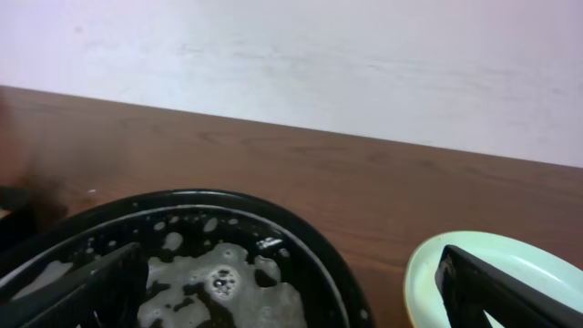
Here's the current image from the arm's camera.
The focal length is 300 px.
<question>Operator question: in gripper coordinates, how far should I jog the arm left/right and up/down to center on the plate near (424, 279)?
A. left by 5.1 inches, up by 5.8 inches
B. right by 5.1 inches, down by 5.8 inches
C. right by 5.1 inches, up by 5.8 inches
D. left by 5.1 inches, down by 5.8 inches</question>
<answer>B.</answer>
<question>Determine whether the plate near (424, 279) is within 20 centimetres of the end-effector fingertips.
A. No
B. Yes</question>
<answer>A.</answer>
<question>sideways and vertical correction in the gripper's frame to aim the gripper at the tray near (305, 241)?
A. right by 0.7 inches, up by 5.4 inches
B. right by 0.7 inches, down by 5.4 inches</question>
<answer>B.</answer>
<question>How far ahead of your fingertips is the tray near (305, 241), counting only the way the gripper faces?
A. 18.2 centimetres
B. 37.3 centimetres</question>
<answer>A.</answer>
